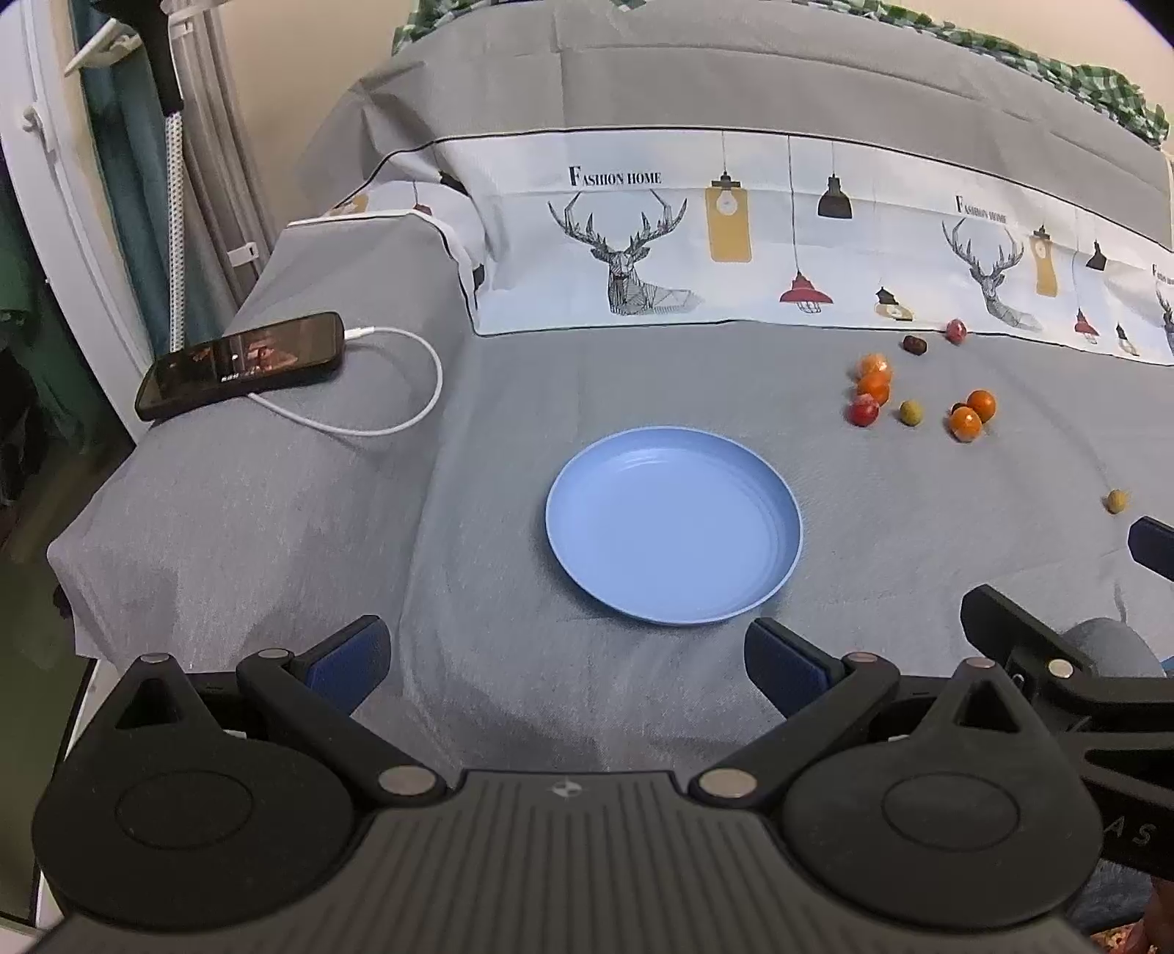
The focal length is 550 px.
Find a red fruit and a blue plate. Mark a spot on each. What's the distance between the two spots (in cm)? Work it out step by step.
Red fruit: at (862, 412), depth ≈ 49.9 cm
Blue plate: at (674, 525), depth ≈ 42.8 cm
Offset across the image ≈ 24.1 cm
Depth offset = 49.9 − 42.8 = 7.1 cm
Straight-line distance = √(offset across the image² + depth offset²) = √(24.1² + 7.1²) = 25.1 cm
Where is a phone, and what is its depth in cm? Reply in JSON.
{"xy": [303, 349], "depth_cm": 33.9}
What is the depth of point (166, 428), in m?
0.296
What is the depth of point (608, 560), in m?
0.408
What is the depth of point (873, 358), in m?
0.537
